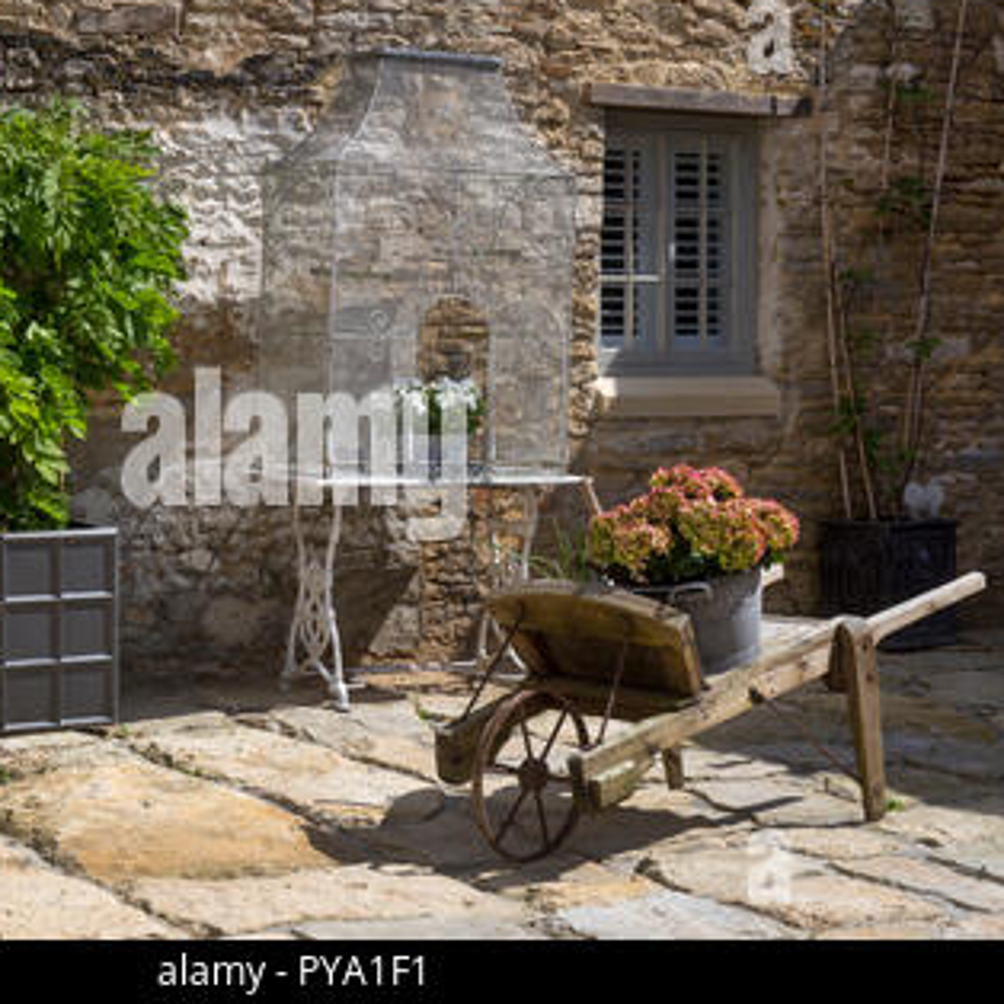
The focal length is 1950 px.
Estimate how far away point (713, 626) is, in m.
5.188
